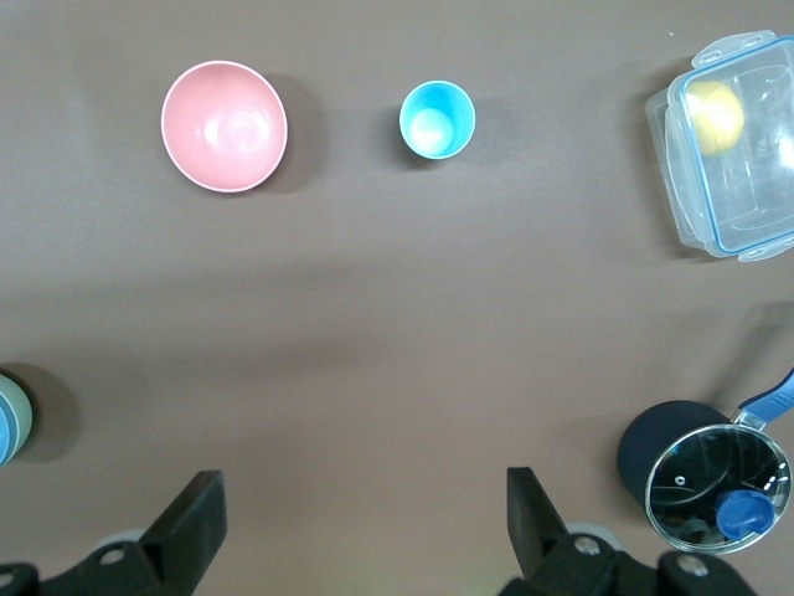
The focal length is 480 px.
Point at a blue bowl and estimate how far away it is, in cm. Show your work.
Pixel: (437, 114)
Opposite edges: (437, 81), (437, 158)
Apparent size = 158 − 81 = 77 px
Actual size ≈ 8.5 cm
Distance = focal length × actual size / apparent size = 480 × 8.5 / 77 = 53.0 cm
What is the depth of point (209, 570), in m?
0.68
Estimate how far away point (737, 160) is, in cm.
51.7
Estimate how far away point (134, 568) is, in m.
0.10
